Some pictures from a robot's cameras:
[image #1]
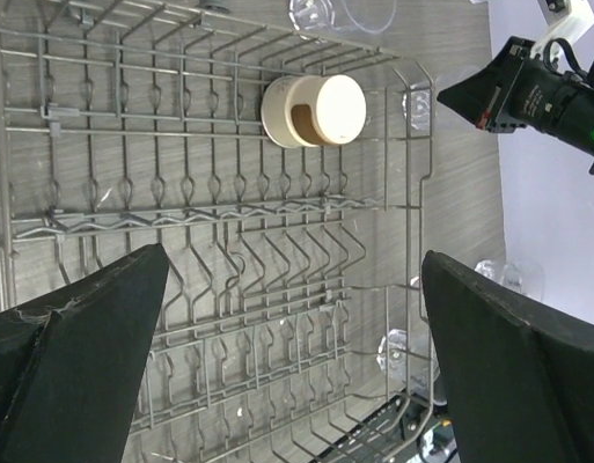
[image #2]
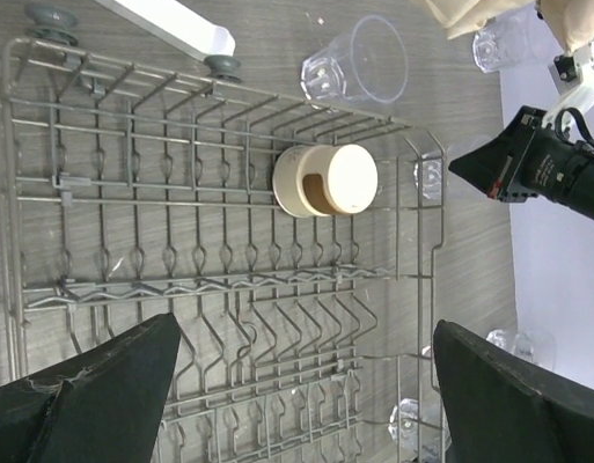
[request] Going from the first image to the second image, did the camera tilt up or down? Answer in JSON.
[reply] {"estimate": "up"}
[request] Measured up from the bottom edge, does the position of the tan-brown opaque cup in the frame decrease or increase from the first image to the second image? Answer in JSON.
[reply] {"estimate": "decrease"}
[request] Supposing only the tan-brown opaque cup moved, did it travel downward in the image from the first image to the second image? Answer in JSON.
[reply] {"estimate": "yes"}
